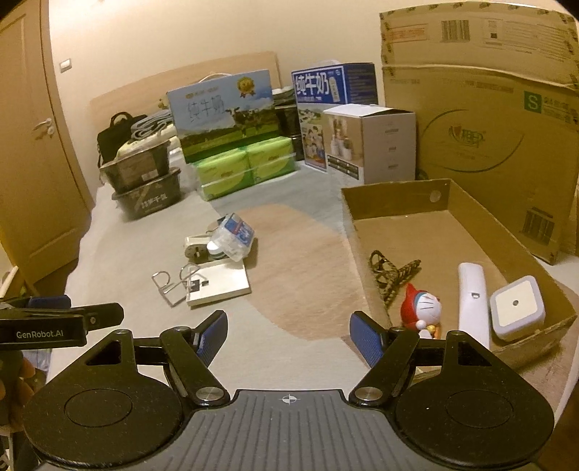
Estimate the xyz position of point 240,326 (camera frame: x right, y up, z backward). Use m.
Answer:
(-0.058, -0.090, -0.312)

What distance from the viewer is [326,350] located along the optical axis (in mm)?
268

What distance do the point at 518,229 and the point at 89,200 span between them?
206.6cm

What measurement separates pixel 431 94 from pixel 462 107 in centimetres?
6.6

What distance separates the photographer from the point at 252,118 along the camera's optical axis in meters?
0.651

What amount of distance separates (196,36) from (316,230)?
1.752m

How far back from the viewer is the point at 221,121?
2.028ft

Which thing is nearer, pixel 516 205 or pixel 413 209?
pixel 516 205

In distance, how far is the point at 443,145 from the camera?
0.396m

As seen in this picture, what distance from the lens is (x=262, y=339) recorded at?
0.958ft

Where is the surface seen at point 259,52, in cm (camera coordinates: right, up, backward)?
(-20.9, 141.3, -154.5)

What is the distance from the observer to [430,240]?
383mm

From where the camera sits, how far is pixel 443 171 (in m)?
0.423

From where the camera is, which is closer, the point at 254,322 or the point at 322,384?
the point at 322,384

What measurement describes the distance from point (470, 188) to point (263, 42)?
187.2cm

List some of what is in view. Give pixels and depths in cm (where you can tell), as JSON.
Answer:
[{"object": "white remote-like stick", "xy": [472, 303], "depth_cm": 25.7}, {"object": "big cardboard carton", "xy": [481, 120], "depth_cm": 30.5}, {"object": "tray", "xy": [220, 284], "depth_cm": 37.5}, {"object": "square white night light", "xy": [517, 306], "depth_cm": 20.6}, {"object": "door", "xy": [32, 145]}, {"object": "open cardboard box", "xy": [391, 203], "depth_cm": 44.1}]

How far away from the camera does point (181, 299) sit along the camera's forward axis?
0.366 meters

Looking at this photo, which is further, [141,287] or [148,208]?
[148,208]
